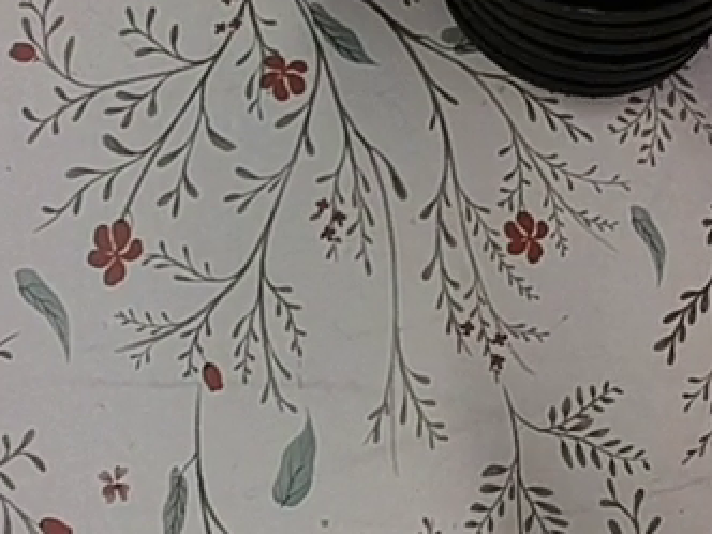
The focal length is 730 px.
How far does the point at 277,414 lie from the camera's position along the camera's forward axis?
205mm

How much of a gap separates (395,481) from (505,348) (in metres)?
0.05

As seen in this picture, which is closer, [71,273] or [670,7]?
[670,7]

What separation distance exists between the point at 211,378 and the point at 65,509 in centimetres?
6.3

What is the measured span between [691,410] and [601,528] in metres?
0.04

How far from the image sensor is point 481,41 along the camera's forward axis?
7.91 inches

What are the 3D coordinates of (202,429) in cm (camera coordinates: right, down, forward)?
(-4.5, 4.7, 20.5)

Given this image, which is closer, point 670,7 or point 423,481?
point 670,7

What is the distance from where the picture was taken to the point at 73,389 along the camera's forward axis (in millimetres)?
207

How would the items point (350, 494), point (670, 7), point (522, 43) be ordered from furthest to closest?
point (350, 494)
point (522, 43)
point (670, 7)

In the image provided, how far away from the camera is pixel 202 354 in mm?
208

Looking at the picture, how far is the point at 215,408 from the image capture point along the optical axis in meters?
0.21

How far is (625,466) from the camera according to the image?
201mm

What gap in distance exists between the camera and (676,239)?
0.21m

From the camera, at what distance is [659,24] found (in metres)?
0.15

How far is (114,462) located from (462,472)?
0.333ft

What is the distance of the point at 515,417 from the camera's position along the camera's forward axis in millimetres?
204

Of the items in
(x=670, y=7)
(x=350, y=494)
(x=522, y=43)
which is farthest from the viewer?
(x=350, y=494)

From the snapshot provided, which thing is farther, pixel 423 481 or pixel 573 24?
pixel 423 481

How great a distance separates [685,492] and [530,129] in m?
0.12

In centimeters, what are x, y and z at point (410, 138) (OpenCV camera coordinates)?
(1.6, -3.8, 21.5)

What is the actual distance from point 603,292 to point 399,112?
82 mm

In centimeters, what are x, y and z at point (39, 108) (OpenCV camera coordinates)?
(-10.4, -5.0, 21.9)
